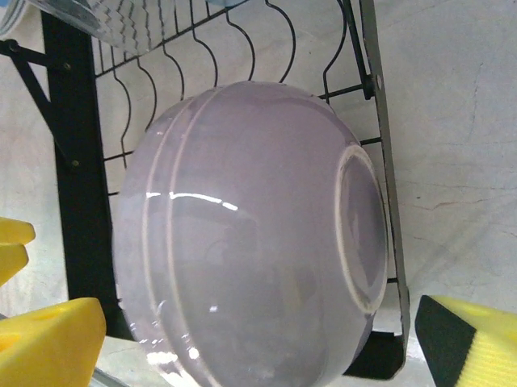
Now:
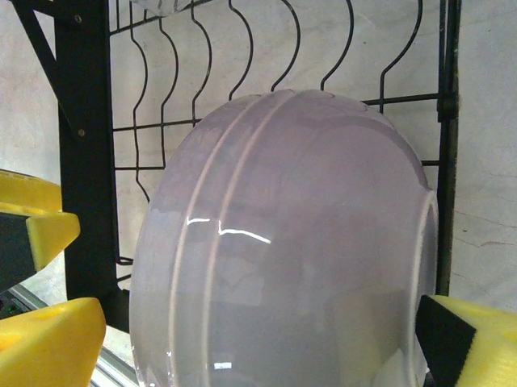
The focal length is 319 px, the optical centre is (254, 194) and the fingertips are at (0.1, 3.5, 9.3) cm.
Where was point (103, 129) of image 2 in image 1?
[95, 158]
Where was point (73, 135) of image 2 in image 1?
[68, 165]
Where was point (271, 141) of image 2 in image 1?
[211, 120]
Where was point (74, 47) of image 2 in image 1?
[65, 89]
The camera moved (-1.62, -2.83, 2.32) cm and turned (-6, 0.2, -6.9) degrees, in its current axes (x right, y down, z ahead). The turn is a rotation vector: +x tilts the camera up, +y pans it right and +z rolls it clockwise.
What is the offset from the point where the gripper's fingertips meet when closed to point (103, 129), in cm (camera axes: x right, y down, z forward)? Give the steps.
Match in image 1: (95, 158)
Lens distortion: small
Corrected for the turn = (95, 158) rotated by (6, -0.2, 6.9) degrees = (98, 104)
Shift in y = 104 - 129 = -25 px
Pixels from centre = 104 - 194 = -90 px
Depth = (focal length * move down - pixels from centre * move ahead) / shift = (319 * (-2.83) - (-90) * 2.32) / (-25) = (-902.77 - (-208.8)) / (-25) = -693.97 / (-25) = 27.8 cm
Right of the camera ≈ -13.3 cm
Down from the camera ≈ -5.8 cm
Offset = (right, down, depth) - fingertips = (-13.3, -5.8, 27.8) - (0.1, 3.5, 9.3) = (-13.4, -9.3, 18.5) cm
Would the fingertips close on that exact spot? no
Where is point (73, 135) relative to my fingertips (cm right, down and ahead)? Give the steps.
Match in image 1: (68, 165)
Lens distortion: small
Corrected for the turn = (68, 165) rotated by (6, -0.2, 6.9) degrees = (70, 108)
Shift in y = 108 - 135 = -27 px
Pixels from centre = 108 - 194 = -86 px
Depth = (focal length * move down - pixels from centre * move ahead) / shift = (319 * (-2.83) - (-86) * 2.32) / (-27) = (-902.77 - (-199.52)) / (-27) = -703.25 / (-27) = 26.0 cm
Right of the camera ≈ -14.9 cm
Down from the camera ≈ -4.9 cm
Offset = (right, down, depth) - fingertips = (-14.9, -4.9, 26.0) - (0.1, 3.5, 9.3) = (-15.0, -8.4, 16.7) cm
Would the fingertips close on that exact spot? no
